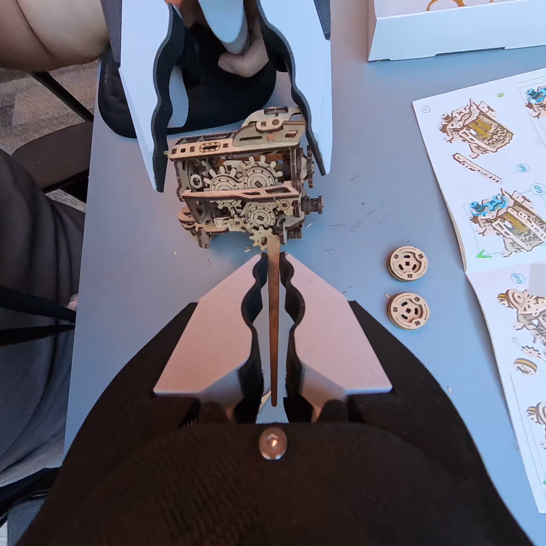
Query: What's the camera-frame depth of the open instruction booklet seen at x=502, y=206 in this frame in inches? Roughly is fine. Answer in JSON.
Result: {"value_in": 7}
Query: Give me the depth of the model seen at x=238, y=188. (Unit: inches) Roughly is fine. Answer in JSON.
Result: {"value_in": 6}
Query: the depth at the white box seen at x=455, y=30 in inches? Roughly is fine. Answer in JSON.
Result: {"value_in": 8}
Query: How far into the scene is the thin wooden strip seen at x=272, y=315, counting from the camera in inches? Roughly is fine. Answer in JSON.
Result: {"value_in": 6}
